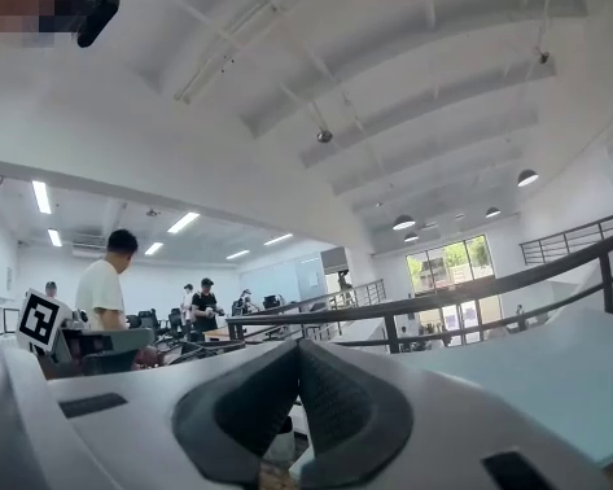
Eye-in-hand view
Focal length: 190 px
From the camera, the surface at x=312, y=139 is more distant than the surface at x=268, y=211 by 0.68 m.
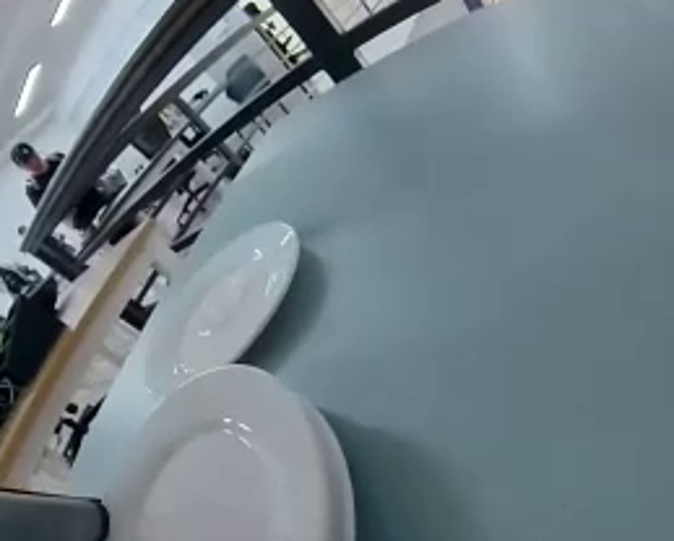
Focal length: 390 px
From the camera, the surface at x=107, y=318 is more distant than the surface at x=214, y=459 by 0.64 m.
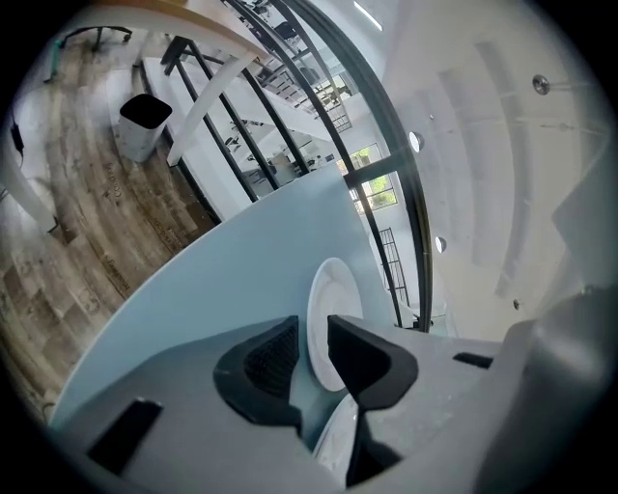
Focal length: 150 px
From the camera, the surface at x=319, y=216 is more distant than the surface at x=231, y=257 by 0.12 m.
